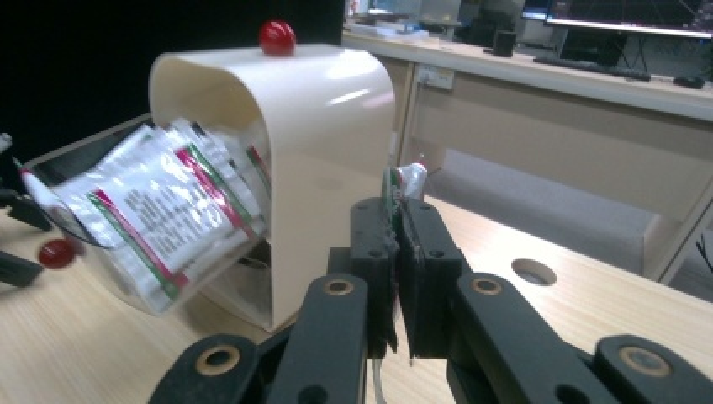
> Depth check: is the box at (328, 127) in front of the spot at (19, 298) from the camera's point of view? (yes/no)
yes
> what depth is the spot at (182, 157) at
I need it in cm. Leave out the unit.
20.9
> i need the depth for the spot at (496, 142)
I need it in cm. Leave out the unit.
150.3
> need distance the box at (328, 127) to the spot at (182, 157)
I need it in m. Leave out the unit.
0.095
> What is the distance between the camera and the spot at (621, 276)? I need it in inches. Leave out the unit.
16.7
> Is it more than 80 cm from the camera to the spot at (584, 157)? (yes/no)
yes
